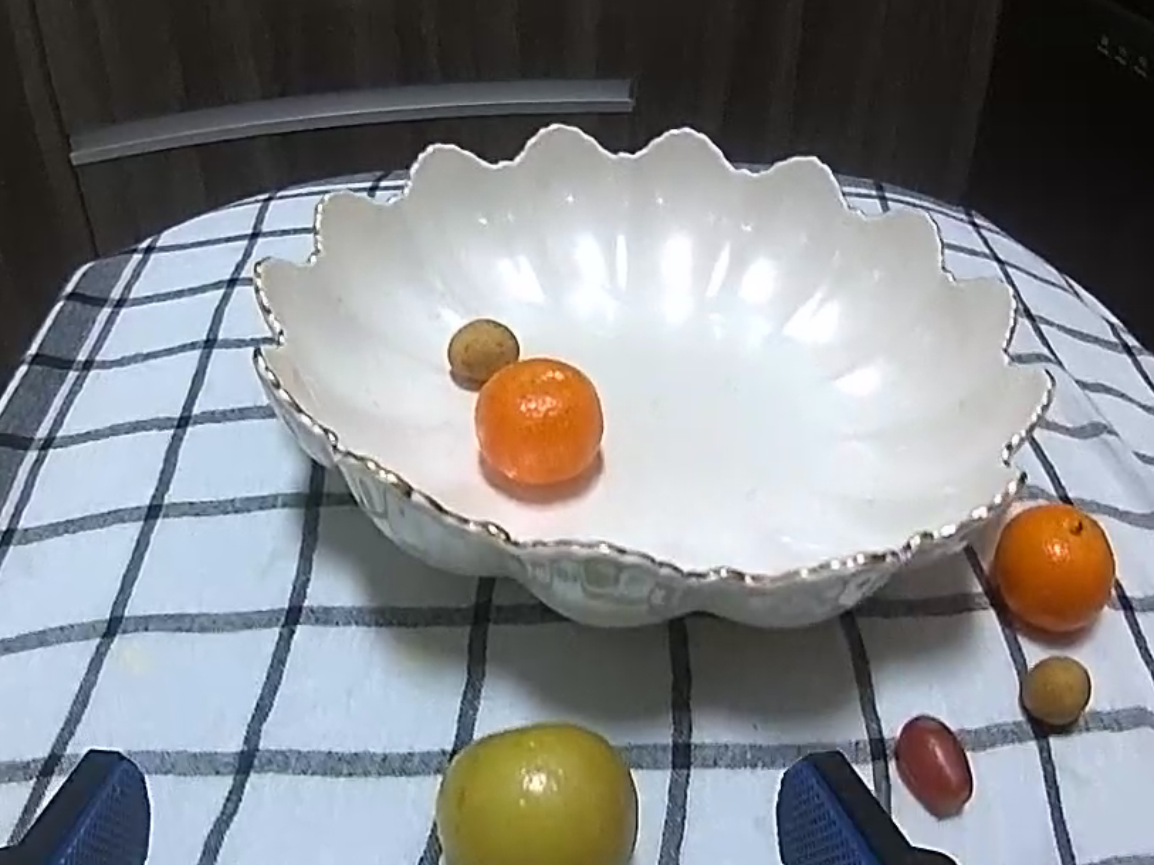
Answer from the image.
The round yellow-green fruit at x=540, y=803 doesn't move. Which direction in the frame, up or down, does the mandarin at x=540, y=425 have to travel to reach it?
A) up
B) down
B)
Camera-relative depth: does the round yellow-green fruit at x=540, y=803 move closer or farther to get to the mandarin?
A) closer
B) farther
B)
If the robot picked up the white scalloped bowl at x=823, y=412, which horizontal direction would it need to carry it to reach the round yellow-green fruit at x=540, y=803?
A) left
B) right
A)
